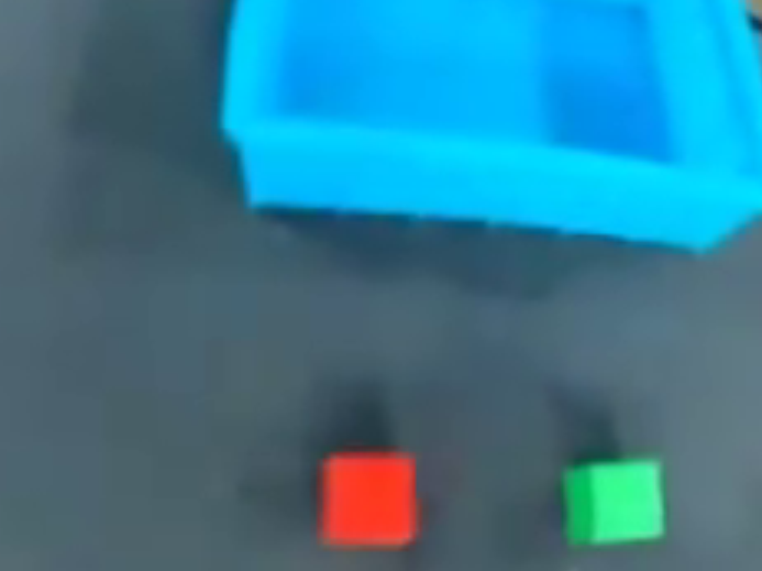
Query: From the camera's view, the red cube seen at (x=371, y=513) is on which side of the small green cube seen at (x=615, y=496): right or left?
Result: Left.
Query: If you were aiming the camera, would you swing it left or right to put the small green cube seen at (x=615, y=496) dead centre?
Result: Right.
